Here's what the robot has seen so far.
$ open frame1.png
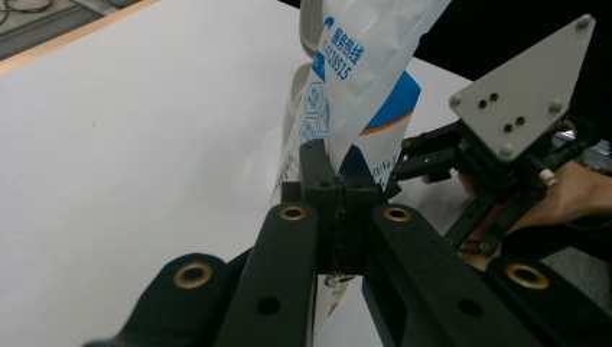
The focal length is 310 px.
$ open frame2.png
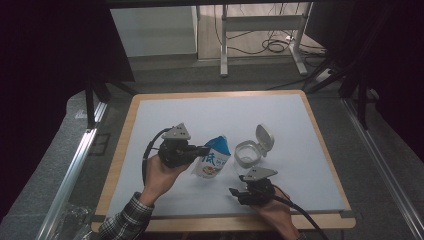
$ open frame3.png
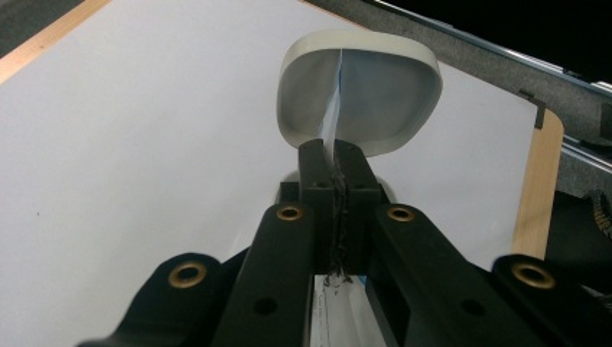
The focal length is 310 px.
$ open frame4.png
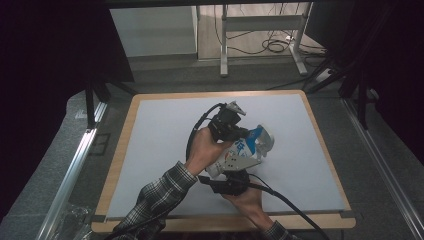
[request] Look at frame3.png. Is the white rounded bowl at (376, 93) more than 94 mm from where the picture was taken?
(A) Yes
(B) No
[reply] A
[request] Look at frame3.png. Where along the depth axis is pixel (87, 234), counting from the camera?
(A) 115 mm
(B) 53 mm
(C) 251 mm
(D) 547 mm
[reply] C
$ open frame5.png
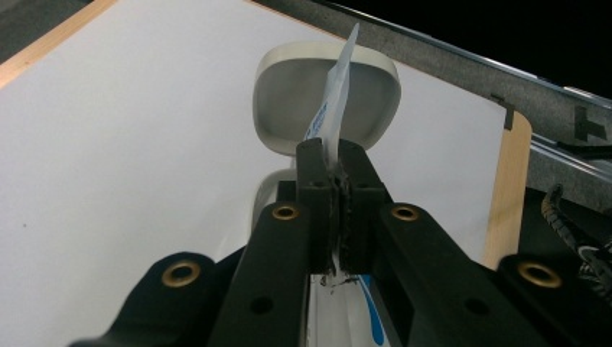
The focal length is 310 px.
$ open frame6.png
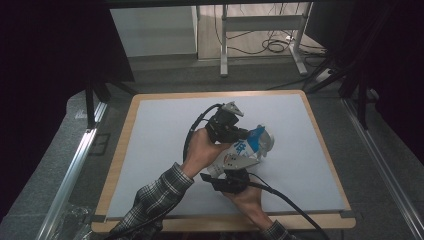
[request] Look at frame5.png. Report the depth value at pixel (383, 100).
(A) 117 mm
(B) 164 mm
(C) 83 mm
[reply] B
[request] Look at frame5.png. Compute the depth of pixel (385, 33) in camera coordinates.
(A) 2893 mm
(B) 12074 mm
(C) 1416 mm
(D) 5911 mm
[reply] C
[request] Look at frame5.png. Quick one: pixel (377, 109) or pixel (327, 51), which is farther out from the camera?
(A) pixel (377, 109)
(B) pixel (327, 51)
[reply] A
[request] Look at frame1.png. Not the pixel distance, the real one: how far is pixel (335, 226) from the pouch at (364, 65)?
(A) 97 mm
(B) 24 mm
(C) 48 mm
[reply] C
